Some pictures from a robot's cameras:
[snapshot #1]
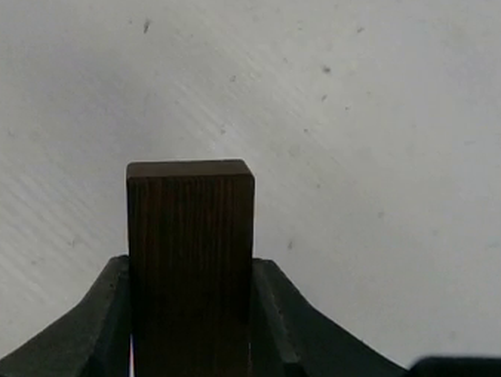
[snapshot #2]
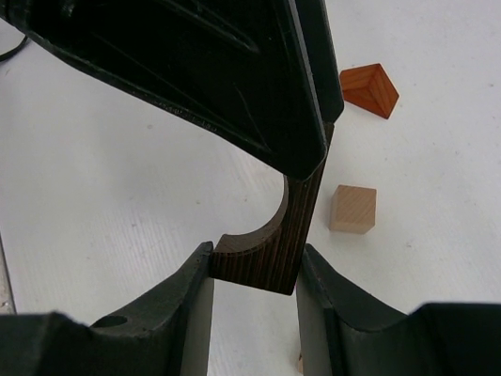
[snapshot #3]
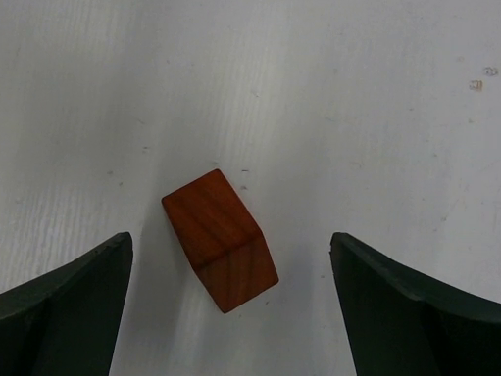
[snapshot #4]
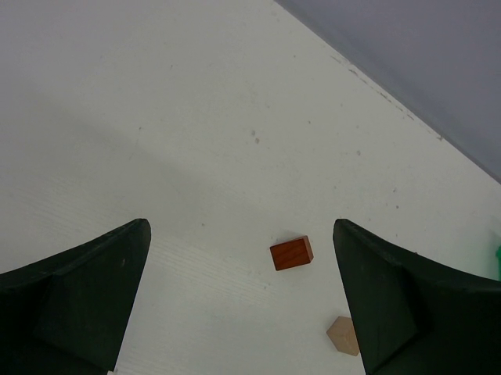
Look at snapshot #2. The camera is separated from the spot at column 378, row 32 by 35.8 centimeters.
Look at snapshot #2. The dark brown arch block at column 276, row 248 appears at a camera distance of 12.4 centimeters.
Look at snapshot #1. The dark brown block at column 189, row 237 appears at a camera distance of 13.2 centimeters.
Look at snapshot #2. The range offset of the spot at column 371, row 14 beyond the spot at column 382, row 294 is 8.8 centimeters.
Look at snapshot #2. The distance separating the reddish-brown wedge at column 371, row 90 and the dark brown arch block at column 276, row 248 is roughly 24.2 centimeters.
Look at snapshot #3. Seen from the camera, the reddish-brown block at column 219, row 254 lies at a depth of 15.6 centimeters.
